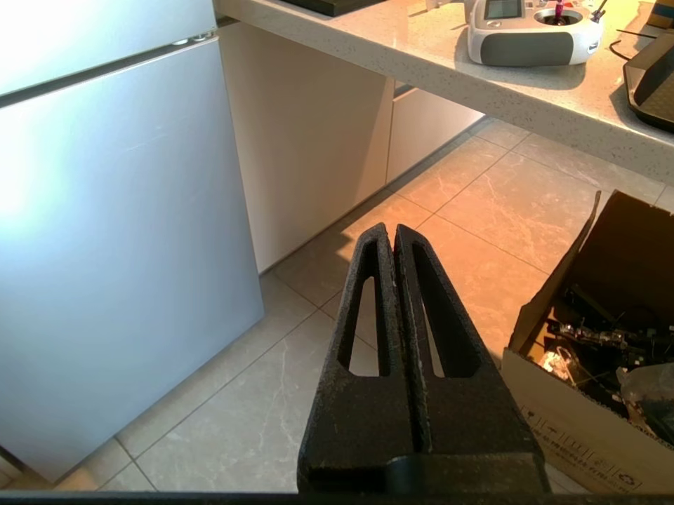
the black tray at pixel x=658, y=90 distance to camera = 48.9 cm
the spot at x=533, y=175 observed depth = 162.6 cm
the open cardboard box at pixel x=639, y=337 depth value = 101.2 cm
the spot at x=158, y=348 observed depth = 97.3 cm
